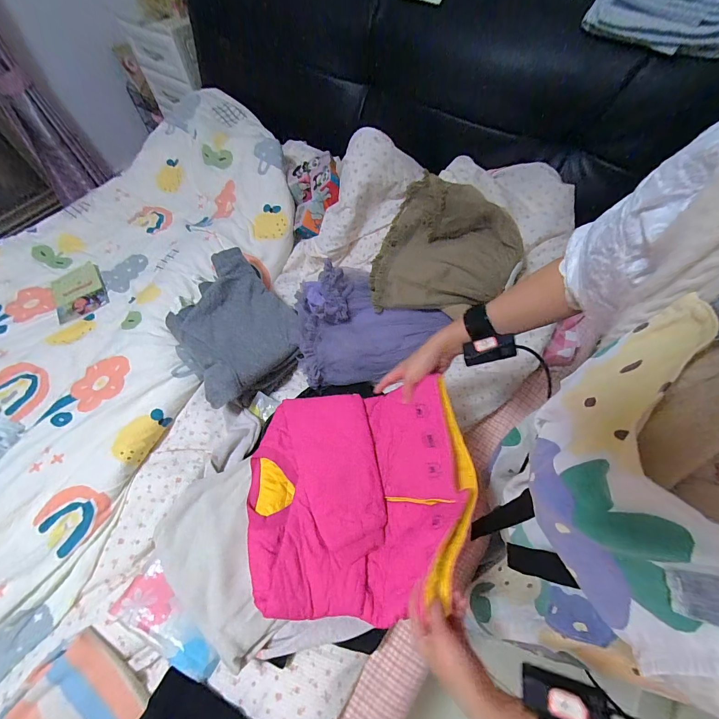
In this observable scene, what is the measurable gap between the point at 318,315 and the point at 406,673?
727 millimetres

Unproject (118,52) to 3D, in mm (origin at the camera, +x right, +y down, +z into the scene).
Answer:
(-1104, -1402, 1581)

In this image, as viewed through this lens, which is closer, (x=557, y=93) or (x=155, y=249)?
(x=557, y=93)

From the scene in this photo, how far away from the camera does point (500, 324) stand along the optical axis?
48.0cm

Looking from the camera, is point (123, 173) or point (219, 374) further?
point (123, 173)

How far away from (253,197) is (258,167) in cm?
10.4

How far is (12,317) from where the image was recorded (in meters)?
0.96

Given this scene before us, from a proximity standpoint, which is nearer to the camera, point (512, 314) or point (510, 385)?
point (512, 314)

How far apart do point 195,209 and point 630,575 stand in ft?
4.56

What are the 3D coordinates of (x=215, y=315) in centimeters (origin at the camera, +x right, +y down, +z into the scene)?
(-33.5, -10.0, 78.3)

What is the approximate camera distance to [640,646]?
0.23 metres

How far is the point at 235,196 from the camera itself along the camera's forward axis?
3.479ft

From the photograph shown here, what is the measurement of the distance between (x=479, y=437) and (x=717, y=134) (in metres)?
0.68

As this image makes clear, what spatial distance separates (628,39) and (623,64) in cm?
4.0

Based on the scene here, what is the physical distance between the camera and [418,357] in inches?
21.97

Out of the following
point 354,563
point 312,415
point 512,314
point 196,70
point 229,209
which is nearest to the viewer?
point 512,314

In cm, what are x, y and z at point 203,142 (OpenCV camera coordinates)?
(-52.3, -72.5, 115.3)

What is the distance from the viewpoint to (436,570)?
424mm

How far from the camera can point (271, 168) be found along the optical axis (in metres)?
1.03

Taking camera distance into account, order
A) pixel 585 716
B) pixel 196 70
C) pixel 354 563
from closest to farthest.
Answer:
pixel 585 716, pixel 354 563, pixel 196 70

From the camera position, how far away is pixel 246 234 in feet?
3.27

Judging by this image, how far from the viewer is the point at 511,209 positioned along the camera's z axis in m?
0.88

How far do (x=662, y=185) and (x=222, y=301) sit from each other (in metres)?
0.78
